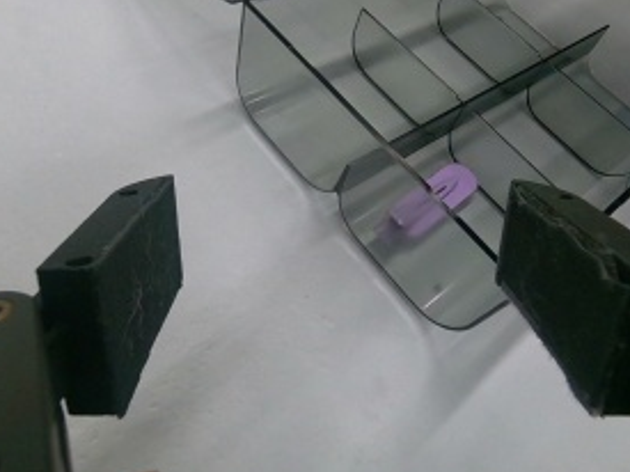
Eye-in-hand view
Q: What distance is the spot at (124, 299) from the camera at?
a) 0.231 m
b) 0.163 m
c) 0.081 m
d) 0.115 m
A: c
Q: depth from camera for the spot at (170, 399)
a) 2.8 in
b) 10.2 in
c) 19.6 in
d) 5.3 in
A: d
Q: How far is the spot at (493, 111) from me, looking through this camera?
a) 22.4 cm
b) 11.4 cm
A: a
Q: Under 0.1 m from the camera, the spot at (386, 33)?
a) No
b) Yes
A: a
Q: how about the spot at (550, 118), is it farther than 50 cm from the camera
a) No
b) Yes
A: a
